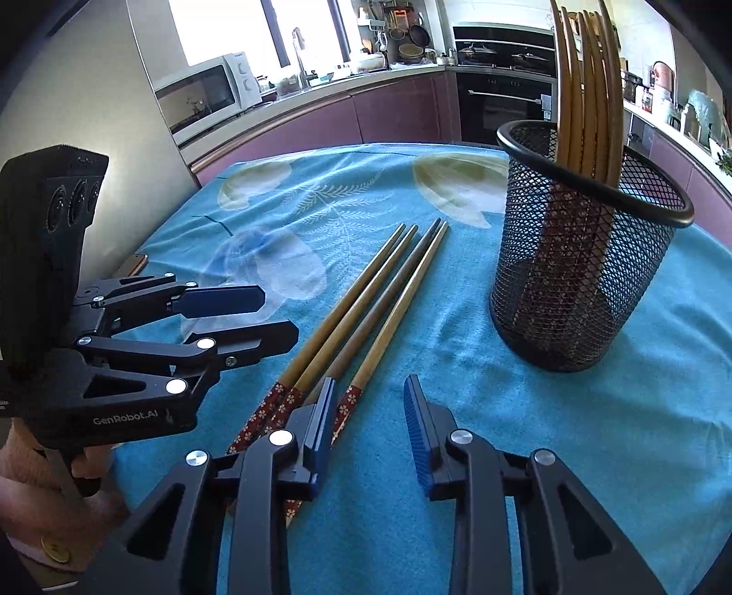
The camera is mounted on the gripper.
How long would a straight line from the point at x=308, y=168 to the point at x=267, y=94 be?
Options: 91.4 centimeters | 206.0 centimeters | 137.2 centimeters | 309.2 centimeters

91.4 centimeters

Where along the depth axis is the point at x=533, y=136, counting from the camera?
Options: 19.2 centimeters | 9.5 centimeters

9.5 centimeters

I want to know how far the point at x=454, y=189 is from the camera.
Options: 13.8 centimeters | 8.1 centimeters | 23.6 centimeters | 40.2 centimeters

23.6 centimeters

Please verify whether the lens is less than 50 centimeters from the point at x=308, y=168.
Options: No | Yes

Yes

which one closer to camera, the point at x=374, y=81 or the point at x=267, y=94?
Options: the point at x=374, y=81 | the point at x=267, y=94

the point at x=267, y=94

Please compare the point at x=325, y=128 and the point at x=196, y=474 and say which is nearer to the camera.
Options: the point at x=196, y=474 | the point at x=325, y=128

the point at x=196, y=474

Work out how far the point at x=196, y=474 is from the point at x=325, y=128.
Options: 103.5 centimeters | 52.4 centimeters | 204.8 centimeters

103.5 centimeters

